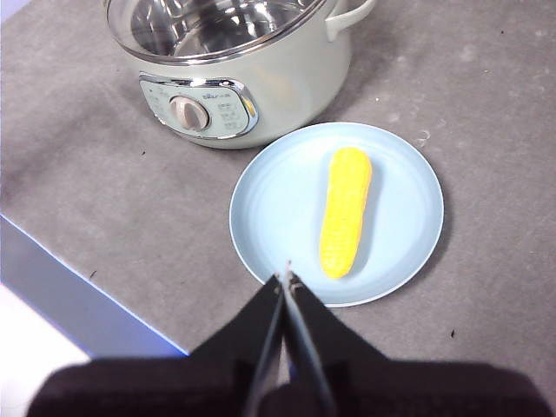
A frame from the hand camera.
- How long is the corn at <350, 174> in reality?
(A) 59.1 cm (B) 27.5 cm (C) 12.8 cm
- C
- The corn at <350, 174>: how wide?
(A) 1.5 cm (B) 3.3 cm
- B
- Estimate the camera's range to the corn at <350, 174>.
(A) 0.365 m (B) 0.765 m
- A
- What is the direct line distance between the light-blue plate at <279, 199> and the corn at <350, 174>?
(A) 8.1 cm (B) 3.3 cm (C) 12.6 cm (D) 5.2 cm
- A
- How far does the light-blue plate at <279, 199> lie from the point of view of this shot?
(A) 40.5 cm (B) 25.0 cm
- A
